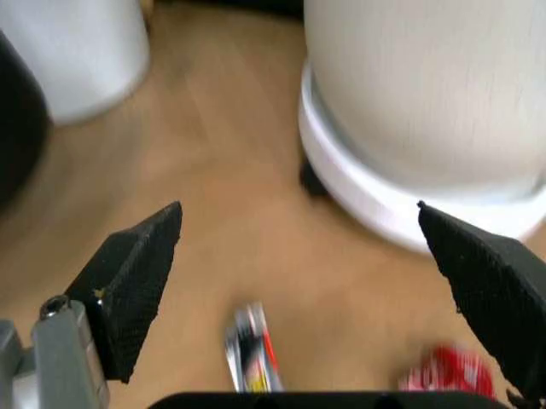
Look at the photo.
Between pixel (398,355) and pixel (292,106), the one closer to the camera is pixel (398,355).
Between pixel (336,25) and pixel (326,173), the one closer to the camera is pixel (336,25).
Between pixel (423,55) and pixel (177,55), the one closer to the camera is pixel (423,55).
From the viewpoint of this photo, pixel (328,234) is 17 inches away.
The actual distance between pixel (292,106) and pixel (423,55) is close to 14 inches.
